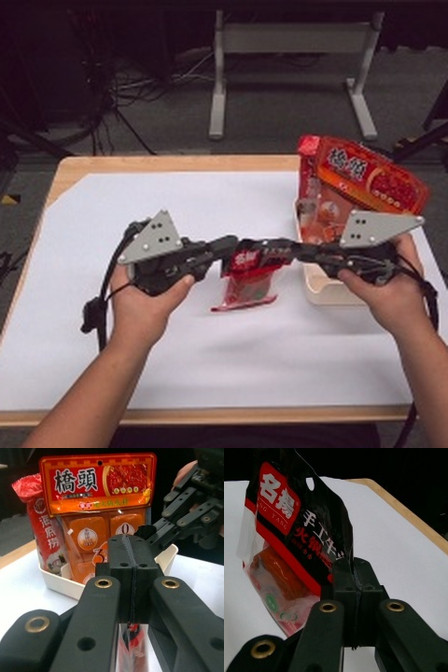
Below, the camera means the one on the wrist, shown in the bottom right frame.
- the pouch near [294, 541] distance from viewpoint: 120 mm
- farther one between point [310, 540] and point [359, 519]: point [359, 519]
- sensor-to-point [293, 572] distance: 133 mm
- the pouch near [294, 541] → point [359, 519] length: 359 mm
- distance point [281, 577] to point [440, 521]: 1784 mm
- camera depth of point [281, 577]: 145 mm
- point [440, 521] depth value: 1658 mm
